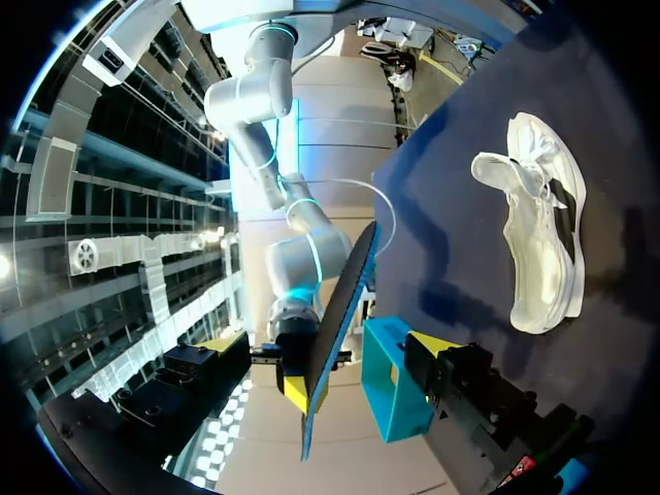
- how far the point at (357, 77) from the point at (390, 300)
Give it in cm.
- 260 centimeters
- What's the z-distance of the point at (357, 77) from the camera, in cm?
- 202 centimeters
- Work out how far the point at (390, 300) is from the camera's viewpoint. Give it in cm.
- 88 centimeters
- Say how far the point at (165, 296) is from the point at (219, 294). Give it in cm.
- 221 centimeters
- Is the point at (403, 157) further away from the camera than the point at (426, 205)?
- yep
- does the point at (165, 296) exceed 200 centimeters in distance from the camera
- yep
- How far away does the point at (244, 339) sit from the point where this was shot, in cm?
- 10 centimeters
